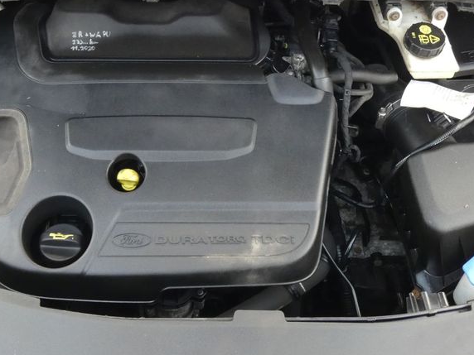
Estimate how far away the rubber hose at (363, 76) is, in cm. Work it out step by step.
Edges: (330, 76), (398, 77)
Real span ~ 11.9 cm
Span in the image = sqrt((398 - 330)**2 + (77 - 76)**2) = 68 px
Focal length ~ 560 px
Distance from the camera = focal length * real span / span in the image = 560 * 11.9 / 68 = 98.0 cm
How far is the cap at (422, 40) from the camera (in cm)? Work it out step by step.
Edges: (402, 40), (445, 40)
Real span ~ 6.7 cm
Span in the image = 445 - 402 = 43 px
Distance from the camera = focal length * real span / span in the image = 560 * 6.7 / 43 = 87.3 cm
